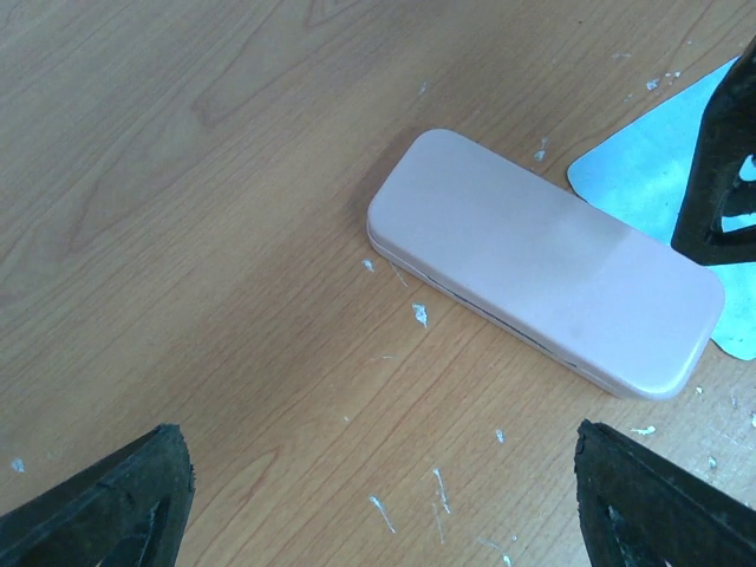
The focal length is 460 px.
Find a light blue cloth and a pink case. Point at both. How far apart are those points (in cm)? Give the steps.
Light blue cloth: at (633, 176), depth ≈ 25.2 cm
Pink case: at (597, 294), depth ≈ 20.6 cm
Gap in the image plane ≈ 7.7 cm
Depth gap = 25.2 - 20.6 = 4.6 cm
Total distance = sqrt(gap in the image plane^2 + depth gap^2) = sqrt(7.7^2 + 4.6^2) = 9.0 cm
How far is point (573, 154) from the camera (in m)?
0.258
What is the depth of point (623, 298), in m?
0.205
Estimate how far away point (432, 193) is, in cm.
22.5
